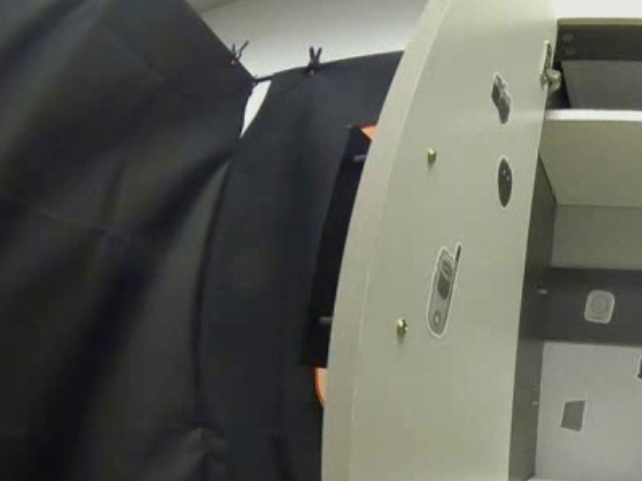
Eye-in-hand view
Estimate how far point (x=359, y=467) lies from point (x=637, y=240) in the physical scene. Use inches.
24.3 inches

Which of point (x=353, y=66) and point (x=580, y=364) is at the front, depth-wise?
point (x=580, y=364)

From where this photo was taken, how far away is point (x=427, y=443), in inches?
10.1 inches

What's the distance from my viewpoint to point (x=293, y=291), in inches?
49.5 inches

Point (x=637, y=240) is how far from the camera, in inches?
24.7 inches

